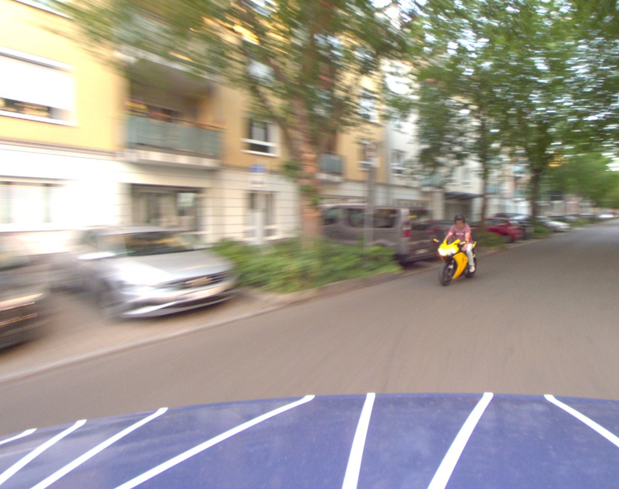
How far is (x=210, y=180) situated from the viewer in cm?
1286

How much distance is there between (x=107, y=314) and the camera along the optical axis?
725 cm

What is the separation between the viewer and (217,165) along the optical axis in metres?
12.0

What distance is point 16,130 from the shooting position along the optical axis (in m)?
9.66

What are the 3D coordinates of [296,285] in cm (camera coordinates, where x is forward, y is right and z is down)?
(769, -20, 85)

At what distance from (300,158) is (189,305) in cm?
380

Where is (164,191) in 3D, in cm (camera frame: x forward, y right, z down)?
(1335, -494, -192)

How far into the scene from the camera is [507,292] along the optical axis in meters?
7.36

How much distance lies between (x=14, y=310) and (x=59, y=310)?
2734 mm

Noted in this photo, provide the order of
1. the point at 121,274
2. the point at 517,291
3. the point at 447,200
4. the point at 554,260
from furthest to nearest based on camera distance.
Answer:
the point at 447,200
the point at 554,260
the point at 517,291
the point at 121,274

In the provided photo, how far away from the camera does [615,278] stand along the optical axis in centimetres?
807

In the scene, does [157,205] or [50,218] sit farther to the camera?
[157,205]

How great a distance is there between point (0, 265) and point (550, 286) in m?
10.4

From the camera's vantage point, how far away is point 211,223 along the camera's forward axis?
12989 mm

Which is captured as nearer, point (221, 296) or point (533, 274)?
point (221, 296)

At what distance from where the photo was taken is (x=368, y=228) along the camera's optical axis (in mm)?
9311

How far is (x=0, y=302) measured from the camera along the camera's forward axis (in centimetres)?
501

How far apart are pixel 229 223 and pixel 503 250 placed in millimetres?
12139

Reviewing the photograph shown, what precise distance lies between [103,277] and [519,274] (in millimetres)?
10086

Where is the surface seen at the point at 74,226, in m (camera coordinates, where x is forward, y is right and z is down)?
(10.53, -6.07, -0.55)

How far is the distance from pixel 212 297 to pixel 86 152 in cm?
700

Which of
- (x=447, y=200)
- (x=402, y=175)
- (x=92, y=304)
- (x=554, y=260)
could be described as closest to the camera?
(x=92, y=304)

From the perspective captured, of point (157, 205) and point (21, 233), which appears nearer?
point (21, 233)
